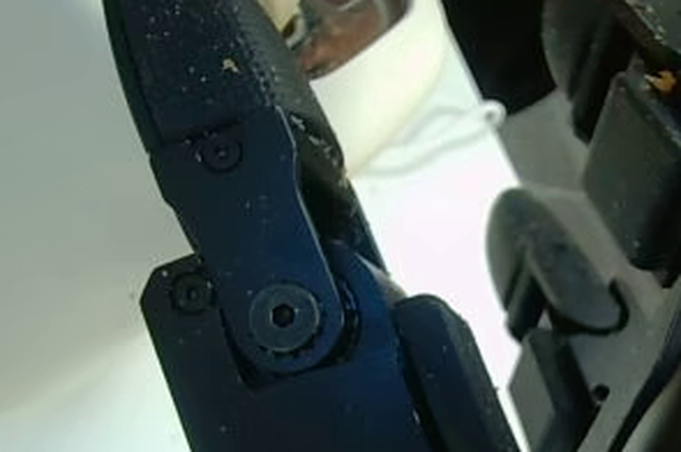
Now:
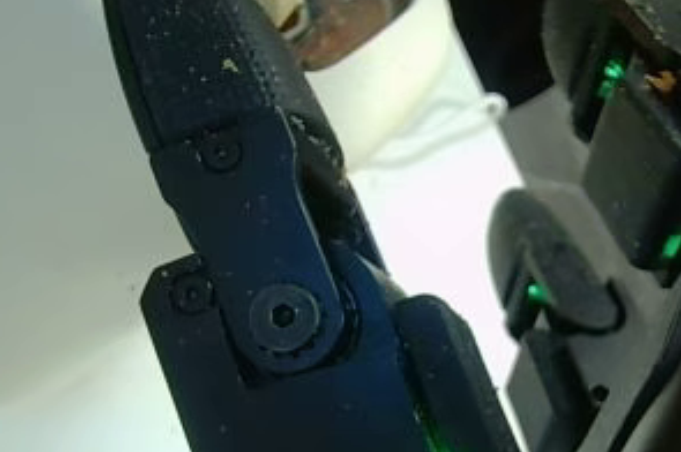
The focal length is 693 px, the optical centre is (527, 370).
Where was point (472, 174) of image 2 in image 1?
[470, 179]
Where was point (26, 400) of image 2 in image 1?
[27, 408]
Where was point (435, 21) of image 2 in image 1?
[431, 30]
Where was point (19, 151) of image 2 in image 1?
[19, 161]
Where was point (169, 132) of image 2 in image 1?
on the gripper
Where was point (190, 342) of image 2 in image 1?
on the gripper
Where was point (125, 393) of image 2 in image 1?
[126, 401]
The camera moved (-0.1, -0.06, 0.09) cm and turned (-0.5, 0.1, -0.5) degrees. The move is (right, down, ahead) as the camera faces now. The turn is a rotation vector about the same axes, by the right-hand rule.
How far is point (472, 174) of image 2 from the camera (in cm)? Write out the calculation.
In image 1: (470, 179)
Lens distortion: small
With the camera's turn undone = (470, 179) rotated by (0.5, -0.1, 0.5) degrees = (470, 172)
Parallax in x = 470 - 472 = -2 px, too small to triangulate
Estimated depth ≈ 47.3 cm
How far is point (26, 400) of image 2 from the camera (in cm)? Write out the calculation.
In image 1: (27, 408)
Lens distortion: small
With the camera's turn undone = (27, 408) rotated by (0.5, -0.1, 0.5) degrees = (25, 398)
Parallax in y = 398 - 400 = -2 px, too small to triangulate
Estimated depth ≈ 20.5 cm
